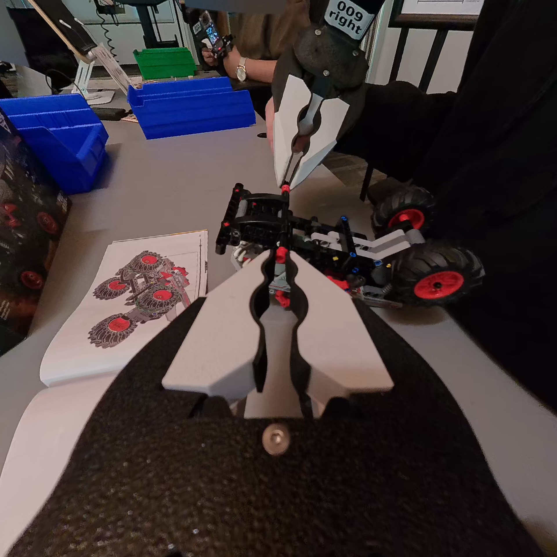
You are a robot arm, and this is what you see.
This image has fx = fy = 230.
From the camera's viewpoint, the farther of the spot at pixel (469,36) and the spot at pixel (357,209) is the spot at pixel (469,36).
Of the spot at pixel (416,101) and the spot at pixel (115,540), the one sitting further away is the spot at pixel (416,101).
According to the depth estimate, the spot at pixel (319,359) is 7.2 cm from the camera.
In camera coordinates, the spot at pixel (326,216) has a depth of 34.8 cm.
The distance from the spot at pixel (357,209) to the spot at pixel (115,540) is 38.3 cm.
